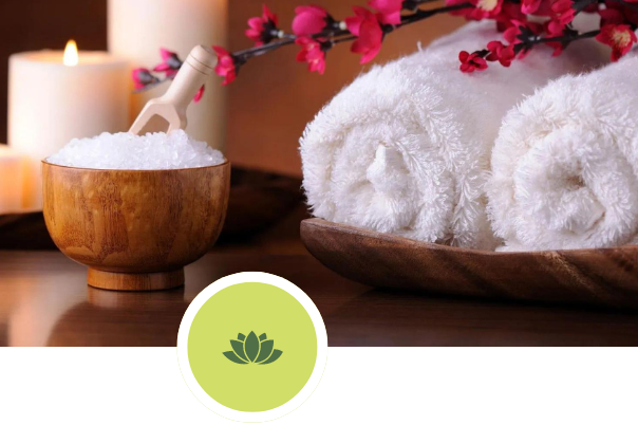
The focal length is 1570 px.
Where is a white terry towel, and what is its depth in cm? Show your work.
Position in the image: (421, 140)
Endpoints: (314, 214), (588, 42)
Size in pixels = sqrt((588 - 314)^2 + (214 - 42)^2) = 324 px
Physical size: about 16.7 cm
Depth = focal length * physical size / size in pixels = 1570 * 16.7 / 324 = 80.9 cm
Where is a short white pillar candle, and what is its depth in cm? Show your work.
Position in the image: (61, 104)
Endpoints: (19, 150), (108, 55)
Size in pixels = sqrt((108 - 19)^2 + (150 - 55)^2) = 130 px
Physical size: about 8.1 cm
Depth = focal length * physical size / size in pixels = 1570 * 8.1 / 130 = 97.8 cm
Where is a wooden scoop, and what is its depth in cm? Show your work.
Position in the image: (180, 92)
Endpoints: (138, 134), (213, 51)
Size in pixels = sqrt((213 - 138)^2 + (134 - 51)^2) = 112 px
Physical size: about 6.1 cm
Depth = focal length * physical size / size in pixels = 1570 * 6.1 / 112 = 85.5 cm
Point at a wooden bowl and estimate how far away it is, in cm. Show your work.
Position in the image: (134, 221)
Endpoints: (45, 221), (223, 221)
Size in pixels = 223 - 45 = 178 px
Physical size: about 9.0 cm
Depth = focal length * physical size / size in pixels = 1570 * 9.0 / 178 = 79.4 cm
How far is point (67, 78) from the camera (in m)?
0.967
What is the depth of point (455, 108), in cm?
79.6
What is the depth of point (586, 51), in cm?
90.2
